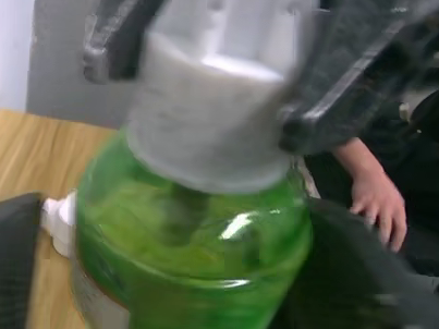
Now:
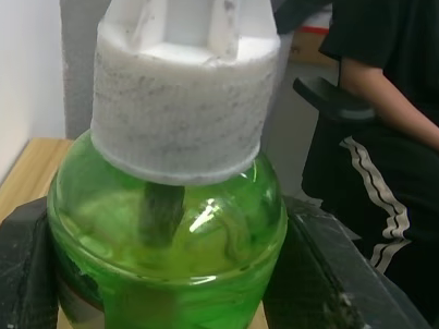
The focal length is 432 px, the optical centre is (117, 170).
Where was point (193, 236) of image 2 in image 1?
moved
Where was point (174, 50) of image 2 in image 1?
moved
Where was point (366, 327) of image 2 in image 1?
on the gripper
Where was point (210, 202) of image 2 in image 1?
moved
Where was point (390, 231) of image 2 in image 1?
hidden
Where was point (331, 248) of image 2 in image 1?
on the gripper
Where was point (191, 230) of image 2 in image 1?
moved
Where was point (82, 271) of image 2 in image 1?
on the gripper
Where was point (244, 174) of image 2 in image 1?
moved
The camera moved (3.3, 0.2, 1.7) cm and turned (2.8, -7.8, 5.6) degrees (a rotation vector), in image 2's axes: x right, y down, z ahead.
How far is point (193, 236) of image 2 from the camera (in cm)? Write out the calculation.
Match in image 1: it moved, so can't triangulate
Depth by eye ~ 6.4 cm
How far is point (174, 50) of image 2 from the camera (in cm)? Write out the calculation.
Match in image 1: it moved, so can't triangulate
Depth by eye ~ 5.6 cm
